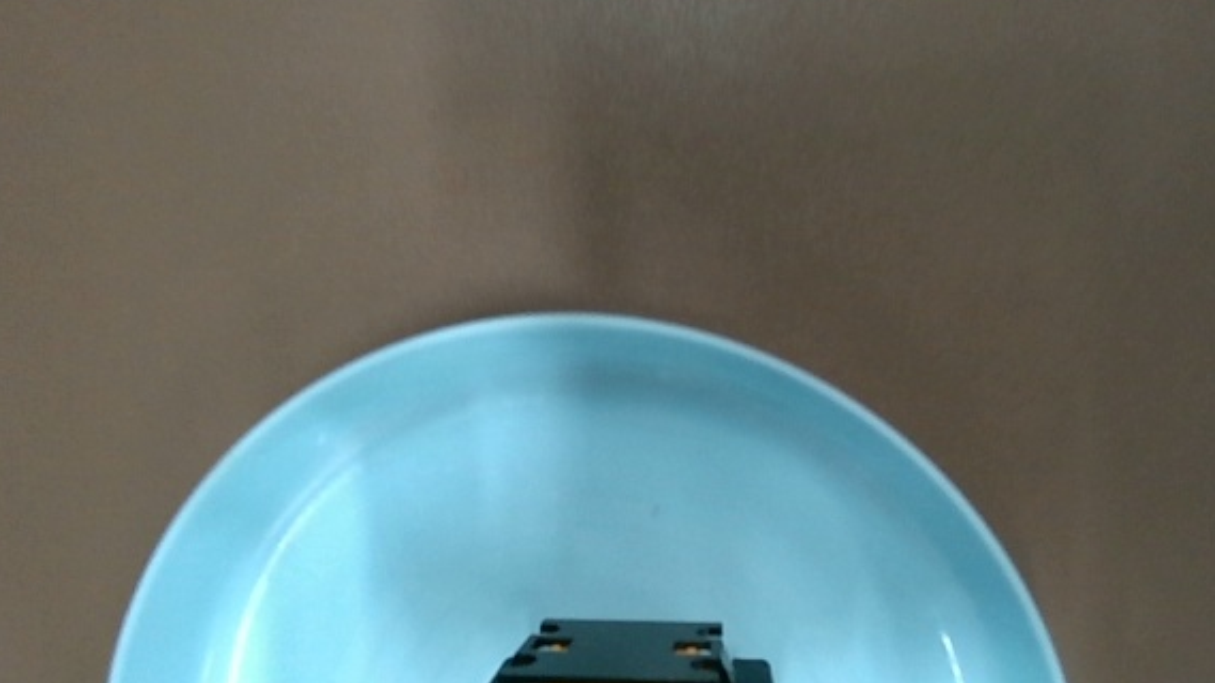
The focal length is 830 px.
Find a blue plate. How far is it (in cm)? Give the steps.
Pixel: (490, 477)
Opposite edges: (146, 575), (1021, 584)
Size in pixels = √((1021 − 146)² + (584 − 575)²) = 875 px
True size ≈ 17.1 cm
Distance = focal length × true size ÷ size in pixels = 830 × 17.1 ÷ 875 = 16.2 cm
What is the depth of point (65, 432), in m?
0.184
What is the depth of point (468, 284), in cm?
17.4
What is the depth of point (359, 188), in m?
0.175
